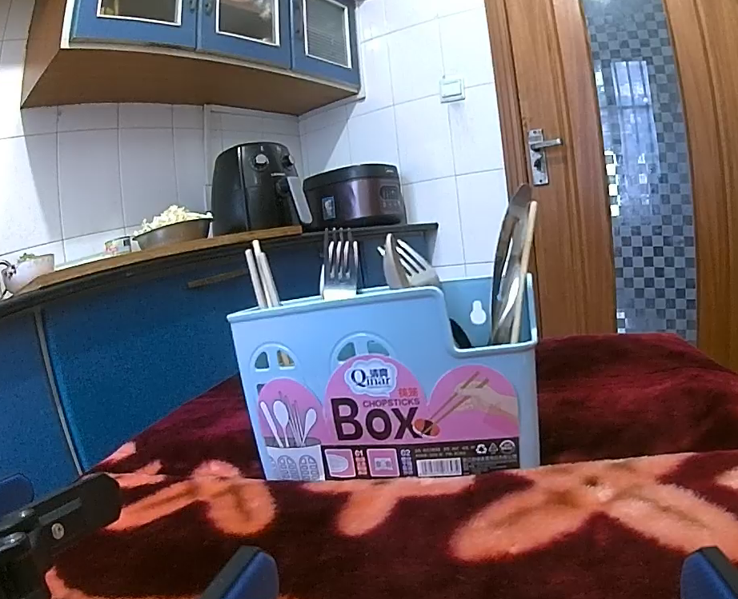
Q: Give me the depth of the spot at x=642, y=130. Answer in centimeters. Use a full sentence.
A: The scene depth at the spot at x=642, y=130 is 122.3 centimetres.
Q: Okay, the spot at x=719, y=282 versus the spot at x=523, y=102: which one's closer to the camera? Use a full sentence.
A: Of the spot at x=719, y=282 and the spot at x=523, y=102, the camera is closer to the spot at x=719, y=282.
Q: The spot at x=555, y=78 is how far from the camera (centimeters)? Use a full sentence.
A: From the lens, the spot at x=555, y=78 is about 133.3 centimetres away.
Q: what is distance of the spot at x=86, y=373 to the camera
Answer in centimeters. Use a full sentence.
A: Measured from the camera, the spot at x=86, y=373 is 67.9 centimetres away.
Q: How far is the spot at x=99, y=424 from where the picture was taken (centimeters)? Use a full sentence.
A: The distance between the lens and the spot at x=99, y=424 is 68.5 centimetres.
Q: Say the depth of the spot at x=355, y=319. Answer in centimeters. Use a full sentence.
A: The camera's distance to the spot at x=355, y=319 comes out to 27.6 centimetres.
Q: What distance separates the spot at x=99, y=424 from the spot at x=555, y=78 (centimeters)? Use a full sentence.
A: The spot at x=555, y=78 lies at a distance from the spot at x=99, y=424 of about 145.4 centimetres.
